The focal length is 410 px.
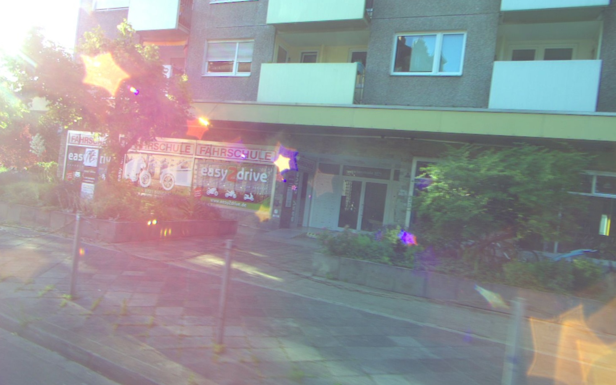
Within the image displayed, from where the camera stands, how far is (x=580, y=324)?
568 cm

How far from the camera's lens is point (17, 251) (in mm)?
7042

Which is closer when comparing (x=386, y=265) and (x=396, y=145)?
(x=386, y=265)

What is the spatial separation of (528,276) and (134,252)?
691 cm

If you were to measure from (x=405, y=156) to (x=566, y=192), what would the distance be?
6670mm

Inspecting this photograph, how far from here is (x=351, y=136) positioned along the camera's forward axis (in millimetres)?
13748

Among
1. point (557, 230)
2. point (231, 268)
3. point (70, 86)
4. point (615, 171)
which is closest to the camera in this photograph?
point (557, 230)

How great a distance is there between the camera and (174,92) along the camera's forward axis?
449 inches

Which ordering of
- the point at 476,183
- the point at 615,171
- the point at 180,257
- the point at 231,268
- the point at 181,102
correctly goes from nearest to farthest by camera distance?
the point at 476,183 < the point at 231,268 < the point at 180,257 < the point at 615,171 < the point at 181,102

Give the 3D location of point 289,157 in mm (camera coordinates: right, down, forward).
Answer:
(-630, -1204, 14865)

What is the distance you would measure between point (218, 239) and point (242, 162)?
499cm

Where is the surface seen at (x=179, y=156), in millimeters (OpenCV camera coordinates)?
(-5116, -1379, 16823)

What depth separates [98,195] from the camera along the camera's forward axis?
10098 millimetres

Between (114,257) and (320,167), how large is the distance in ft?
36.2

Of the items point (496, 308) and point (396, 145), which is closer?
point (496, 308)

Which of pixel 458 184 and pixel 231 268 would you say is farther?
pixel 231 268

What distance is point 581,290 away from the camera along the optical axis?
5.98m

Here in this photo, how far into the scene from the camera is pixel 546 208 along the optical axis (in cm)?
599

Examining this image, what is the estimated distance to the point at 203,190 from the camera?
55.3 feet

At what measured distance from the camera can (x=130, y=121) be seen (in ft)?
41.0

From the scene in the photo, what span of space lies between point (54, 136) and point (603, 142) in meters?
75.6

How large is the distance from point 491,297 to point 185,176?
13.1 metres

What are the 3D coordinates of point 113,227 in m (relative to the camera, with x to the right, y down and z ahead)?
(-4.00, 0.70, 8.69)
